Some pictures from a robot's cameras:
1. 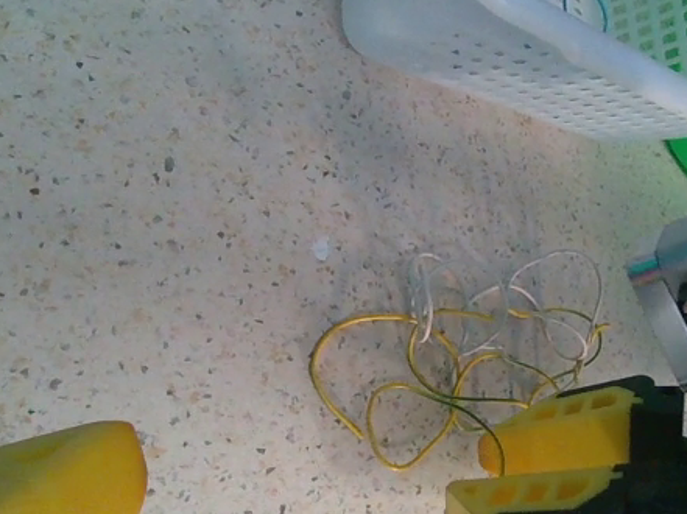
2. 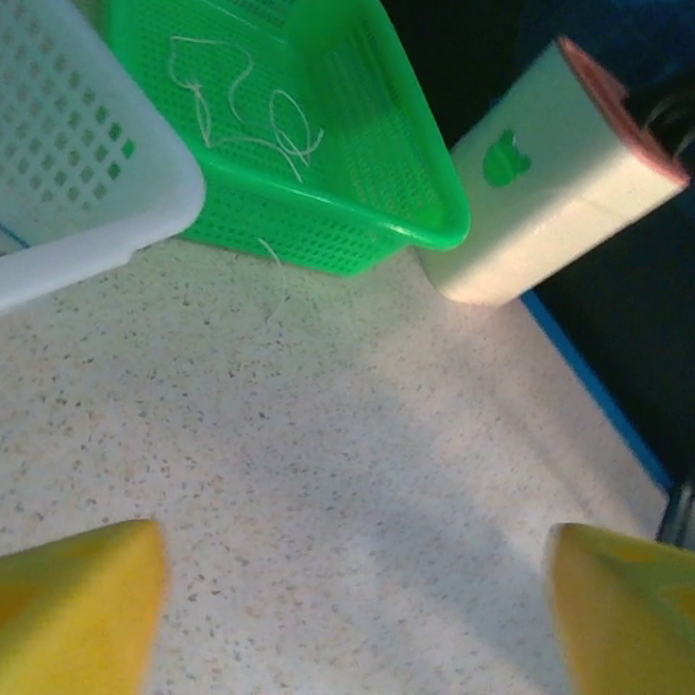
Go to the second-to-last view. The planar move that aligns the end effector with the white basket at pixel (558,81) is 4.9 centimeters to the right and 1.3 centimeters up.
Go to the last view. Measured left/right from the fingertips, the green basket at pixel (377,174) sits 1.6 centimeters to the right.
